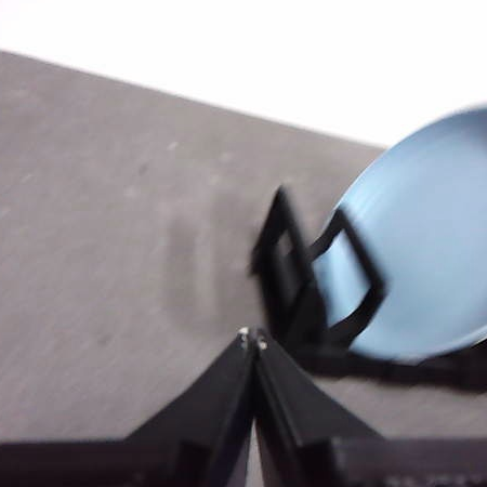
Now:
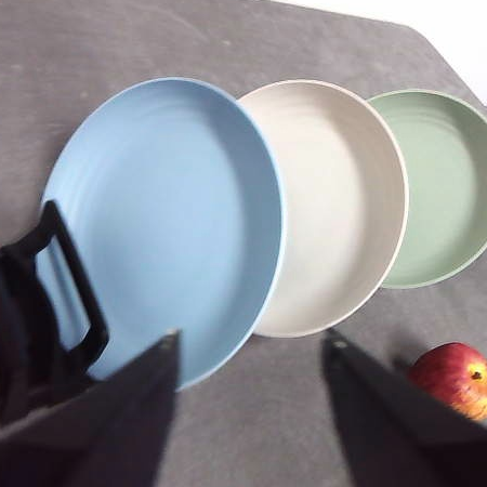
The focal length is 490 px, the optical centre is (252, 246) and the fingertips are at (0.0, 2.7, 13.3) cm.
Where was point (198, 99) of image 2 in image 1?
out of view
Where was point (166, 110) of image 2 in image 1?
[453, 141]
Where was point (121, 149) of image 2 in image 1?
[409, 174]
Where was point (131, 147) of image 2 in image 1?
[416, 174]
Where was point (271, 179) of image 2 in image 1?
out of view
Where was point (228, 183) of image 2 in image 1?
out of view
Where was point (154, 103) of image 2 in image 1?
[443, 136]
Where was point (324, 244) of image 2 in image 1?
out of view
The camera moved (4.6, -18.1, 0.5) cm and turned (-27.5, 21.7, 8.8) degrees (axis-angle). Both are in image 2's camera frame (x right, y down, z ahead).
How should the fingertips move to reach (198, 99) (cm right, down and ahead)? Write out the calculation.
In image 1: out of view, so can't triangulate
Depth by eye ≈ 32.0 cm
Right of the camera = (x − centre x) × depth ÷ focal length = (198 − 252) × 32.0 ÷ 490 = -3.5 cm
Down from the camera = (y − centre y) × depth ÷ focal length = (99 − 246) × 32.0 ÷ 490 = -9.6 cm
Offset = (right, down, depth) − fingertips = (-3.5, -9.6, 32.0) − (0.0, 2.7, 13.3) = (-3.5, -12.3, 18.7) cm
Would the fingertips close on that exact spot? no
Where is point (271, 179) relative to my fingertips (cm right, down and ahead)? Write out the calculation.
In image 1: out of view, so can't triangulate
Depth by eye ≈ 29.4 cm
Right of the camera = (x − centre x) × depth ÷ focal length = (271 − 252) × 29.4 ÷ 490 = 1.1 cm
Down from the camera = (y − centre y) × depth ÷ focal length = (179 − 246) × 29.4 ÷ 490 = -4.0 cm
Offset = (right, down, depth) − fingertips = (1.1, -4.0, 29.4) − (0.0, 2.7, 13.3) = (1.1, -6.7, 16.1) cm
Would the fingertips close on that exact spot? no
